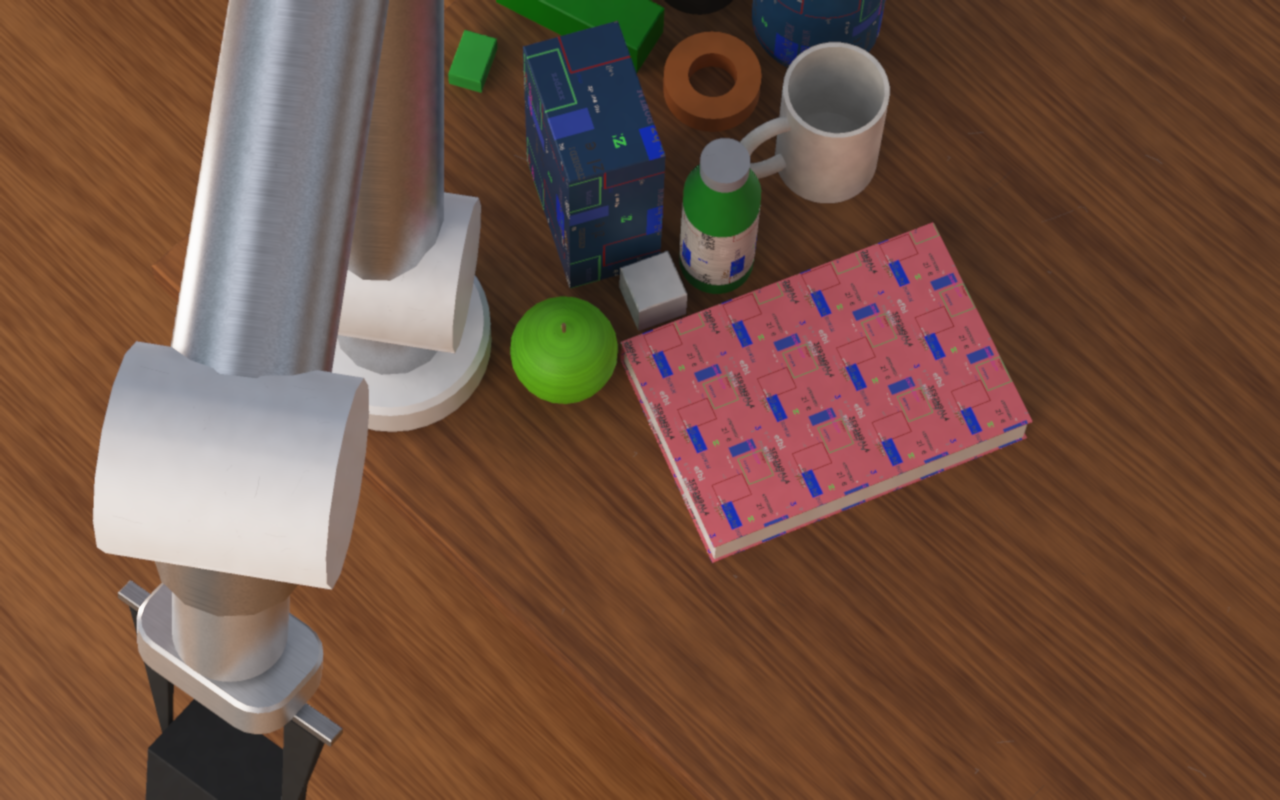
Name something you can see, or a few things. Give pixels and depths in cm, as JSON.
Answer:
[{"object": "block", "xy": [472, 61], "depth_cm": 219.5}, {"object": "cube", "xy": [653, 290], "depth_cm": 211.8}]

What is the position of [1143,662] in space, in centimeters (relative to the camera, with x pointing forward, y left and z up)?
(206.7, -30.9, -16.1)

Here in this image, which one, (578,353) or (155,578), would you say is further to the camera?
(155,578)

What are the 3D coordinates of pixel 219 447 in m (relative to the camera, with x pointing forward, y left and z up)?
(1.432, 0.179, -0.020)

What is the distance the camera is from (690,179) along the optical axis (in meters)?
2.060

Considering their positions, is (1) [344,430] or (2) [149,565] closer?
(1) [344,430]

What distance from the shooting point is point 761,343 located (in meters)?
2.110

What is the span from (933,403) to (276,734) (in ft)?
3.563

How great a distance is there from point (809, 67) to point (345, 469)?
749 mm

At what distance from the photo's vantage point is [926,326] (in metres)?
2.116

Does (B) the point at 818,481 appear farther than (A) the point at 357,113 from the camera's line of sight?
Yes

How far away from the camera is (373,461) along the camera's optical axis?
6.915 ft

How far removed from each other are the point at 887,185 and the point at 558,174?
252 mm

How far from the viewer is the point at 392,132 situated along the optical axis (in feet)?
6.101

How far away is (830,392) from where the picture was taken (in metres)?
2.098

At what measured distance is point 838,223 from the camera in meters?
2.173

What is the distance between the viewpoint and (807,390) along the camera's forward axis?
2098mm

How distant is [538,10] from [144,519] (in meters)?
0.834
